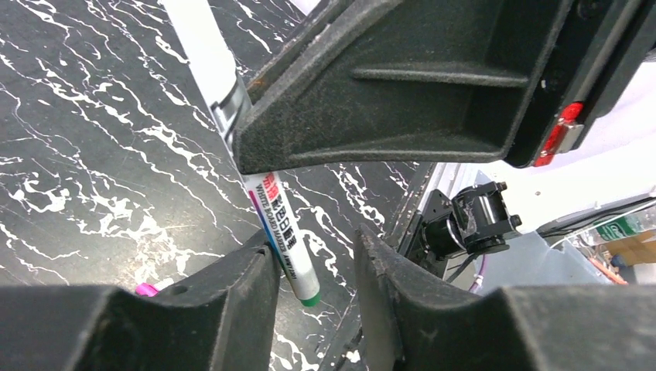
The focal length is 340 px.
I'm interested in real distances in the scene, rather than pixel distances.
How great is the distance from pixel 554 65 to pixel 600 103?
0.019 meters

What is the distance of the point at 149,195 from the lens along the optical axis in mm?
362

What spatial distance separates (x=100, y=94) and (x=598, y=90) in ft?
1.475

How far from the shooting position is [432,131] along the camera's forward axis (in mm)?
103

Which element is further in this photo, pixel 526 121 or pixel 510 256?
pixel 510 256

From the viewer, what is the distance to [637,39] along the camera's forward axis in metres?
0.082

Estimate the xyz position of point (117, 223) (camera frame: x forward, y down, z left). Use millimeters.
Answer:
(335, 35, 206)

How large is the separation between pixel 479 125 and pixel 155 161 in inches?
14.44

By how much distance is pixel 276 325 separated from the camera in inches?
14.49

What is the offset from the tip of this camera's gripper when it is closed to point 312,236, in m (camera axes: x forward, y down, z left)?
(0.288, 0.045, 0.010)

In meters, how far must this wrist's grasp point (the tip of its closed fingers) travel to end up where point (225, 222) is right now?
0.266

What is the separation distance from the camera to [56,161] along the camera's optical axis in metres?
0.333

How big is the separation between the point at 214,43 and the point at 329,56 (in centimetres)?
2.5

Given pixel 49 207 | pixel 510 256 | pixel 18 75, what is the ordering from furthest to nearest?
pixel 510 256 > pixel 18 75 > pixel 49 207

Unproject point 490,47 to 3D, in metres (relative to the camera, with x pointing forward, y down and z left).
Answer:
(0.095, -0.040, -0.048)

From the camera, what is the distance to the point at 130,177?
36.0 cm

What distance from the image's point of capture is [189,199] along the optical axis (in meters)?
0.381

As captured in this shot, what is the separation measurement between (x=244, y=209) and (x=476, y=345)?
386 millimetres

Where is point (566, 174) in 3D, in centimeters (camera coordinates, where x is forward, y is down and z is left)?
(37.8, -1.7, -28.0)

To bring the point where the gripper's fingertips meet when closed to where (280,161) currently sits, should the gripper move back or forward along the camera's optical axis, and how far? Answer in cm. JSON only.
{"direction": "back", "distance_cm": 6.3}

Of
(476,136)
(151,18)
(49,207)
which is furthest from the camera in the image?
(151,18)

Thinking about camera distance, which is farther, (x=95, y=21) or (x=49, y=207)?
(x=95, y=21)

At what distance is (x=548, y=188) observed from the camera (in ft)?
1.267

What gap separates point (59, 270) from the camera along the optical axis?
297mm

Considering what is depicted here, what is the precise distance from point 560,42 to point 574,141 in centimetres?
3.0

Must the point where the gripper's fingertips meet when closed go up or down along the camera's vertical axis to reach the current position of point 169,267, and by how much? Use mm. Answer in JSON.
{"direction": "down", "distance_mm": 63}

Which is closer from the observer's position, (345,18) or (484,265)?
(345,18)
